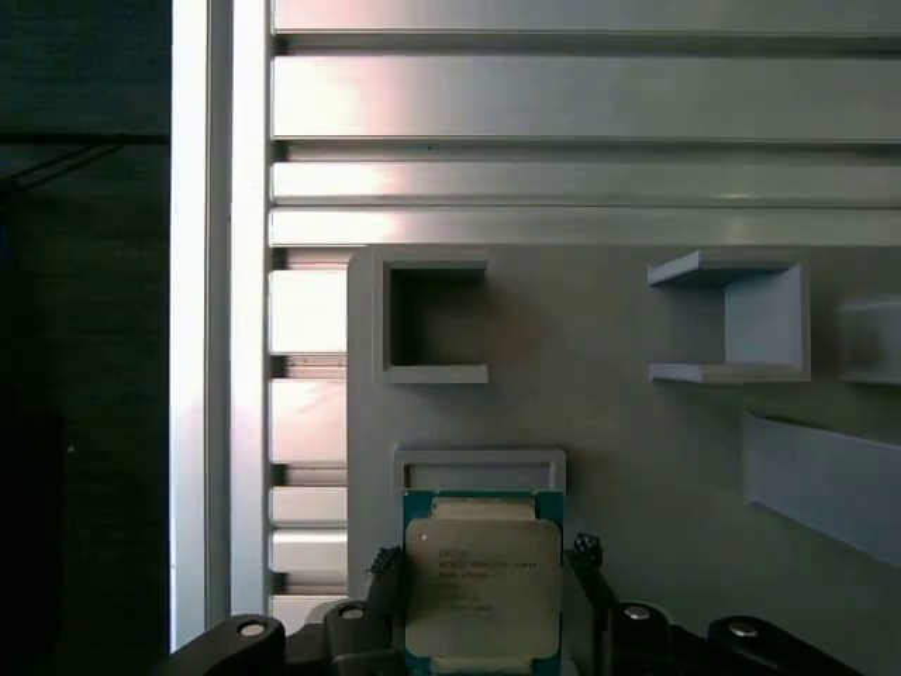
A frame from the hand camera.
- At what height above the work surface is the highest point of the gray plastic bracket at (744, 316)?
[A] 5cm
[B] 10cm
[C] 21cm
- [A] 5cm
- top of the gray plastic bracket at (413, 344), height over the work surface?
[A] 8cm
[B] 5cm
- [B] 5cm
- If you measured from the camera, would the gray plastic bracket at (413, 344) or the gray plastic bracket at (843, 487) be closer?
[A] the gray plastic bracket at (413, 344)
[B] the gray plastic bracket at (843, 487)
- [B] the gray plastic bracket at (843, 487)
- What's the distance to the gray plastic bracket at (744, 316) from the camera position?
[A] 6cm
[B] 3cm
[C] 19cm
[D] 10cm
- [C] 19cm
